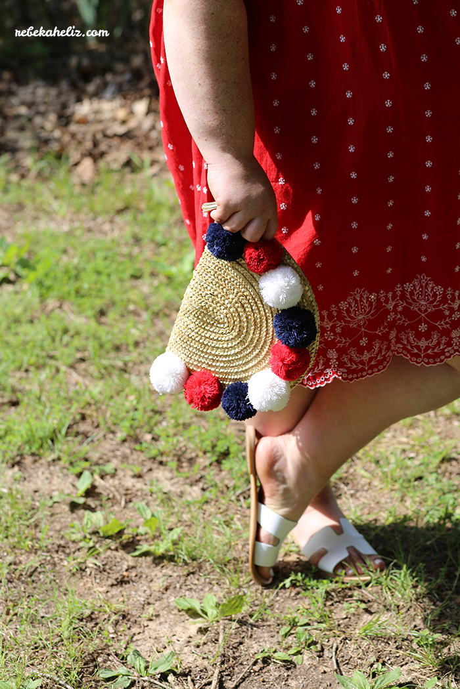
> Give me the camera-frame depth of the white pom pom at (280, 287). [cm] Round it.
Approximately 122 cm.
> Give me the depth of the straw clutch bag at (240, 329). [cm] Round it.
Approximately 129 cm.
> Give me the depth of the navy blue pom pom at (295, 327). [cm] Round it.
Approximately 122 cm.
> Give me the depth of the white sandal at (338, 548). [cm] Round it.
Approximately 158 cm.
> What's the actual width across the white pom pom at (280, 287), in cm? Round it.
Approximately 6 cm.
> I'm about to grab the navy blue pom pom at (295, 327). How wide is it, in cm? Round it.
Approximately 6 cm.
